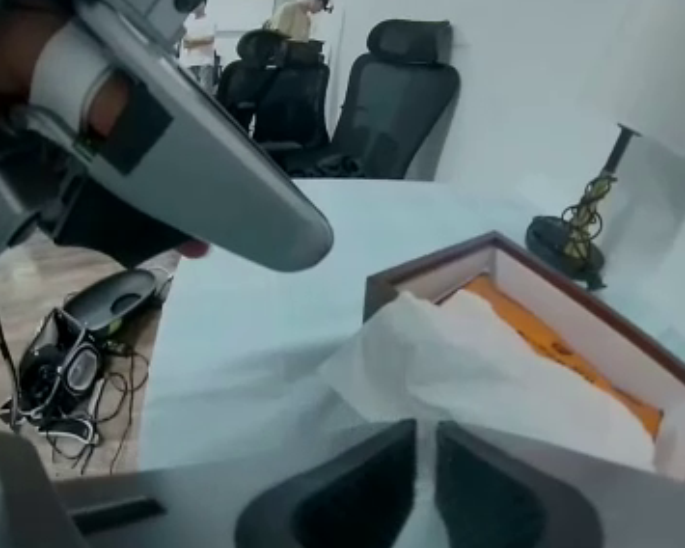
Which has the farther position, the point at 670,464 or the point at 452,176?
the point at 452,176

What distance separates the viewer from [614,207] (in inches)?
12.85

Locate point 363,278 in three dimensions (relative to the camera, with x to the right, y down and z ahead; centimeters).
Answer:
(2.1, 0.5, 30.1)

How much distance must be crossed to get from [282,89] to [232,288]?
1579mm

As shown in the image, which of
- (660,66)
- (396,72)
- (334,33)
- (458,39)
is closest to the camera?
(660,66)

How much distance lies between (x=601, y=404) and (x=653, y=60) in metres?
0.340

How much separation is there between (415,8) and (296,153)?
810 mm

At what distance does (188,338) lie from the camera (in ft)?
0.785

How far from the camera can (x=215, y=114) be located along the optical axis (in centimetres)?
7.3

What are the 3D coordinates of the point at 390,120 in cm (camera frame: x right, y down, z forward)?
(14.3, -52.3, 91.7)

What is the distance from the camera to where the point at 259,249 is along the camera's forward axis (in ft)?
0.307

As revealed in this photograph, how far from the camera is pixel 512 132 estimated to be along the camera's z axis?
21.54 inches

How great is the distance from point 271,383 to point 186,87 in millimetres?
191

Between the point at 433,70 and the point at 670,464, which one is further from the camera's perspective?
the point at 433,70

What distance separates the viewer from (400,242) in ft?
1.175

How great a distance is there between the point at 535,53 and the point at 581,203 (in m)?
0.415

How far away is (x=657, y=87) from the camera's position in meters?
0.149

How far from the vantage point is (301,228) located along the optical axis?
94mm

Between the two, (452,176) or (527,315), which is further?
(452,176)

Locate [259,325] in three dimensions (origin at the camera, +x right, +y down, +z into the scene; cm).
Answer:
(-7.1, 4.3, 25.3)

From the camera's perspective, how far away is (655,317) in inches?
9.73

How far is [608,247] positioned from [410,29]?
0.923 meters

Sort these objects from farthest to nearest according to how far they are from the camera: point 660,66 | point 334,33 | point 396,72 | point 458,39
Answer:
1. point 334,33
2. point 396,72
3. point 458,39
4. point 660,66
